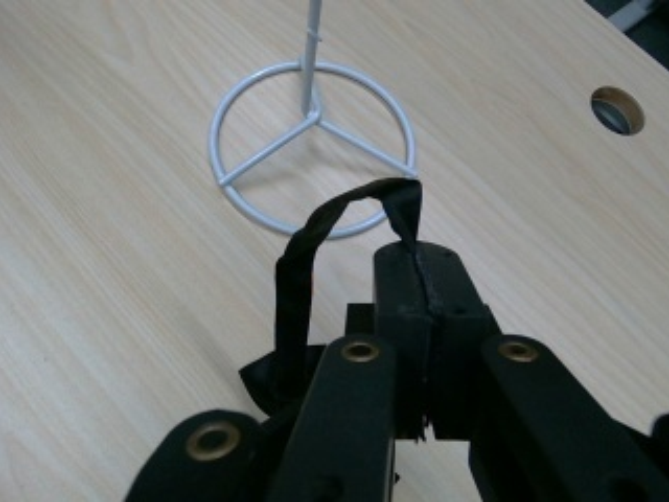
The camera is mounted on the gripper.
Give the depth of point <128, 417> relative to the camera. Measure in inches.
Point <128, 417> sits about 9.2 inches away.
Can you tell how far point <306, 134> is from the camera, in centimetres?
Maybe 30.9 centimetres.
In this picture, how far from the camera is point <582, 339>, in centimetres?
Depth: 27.8 centimetres.
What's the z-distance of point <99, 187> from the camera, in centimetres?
That's 27.9 centimetres.
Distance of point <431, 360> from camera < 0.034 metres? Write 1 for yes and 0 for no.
0
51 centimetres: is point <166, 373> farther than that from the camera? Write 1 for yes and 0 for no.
0
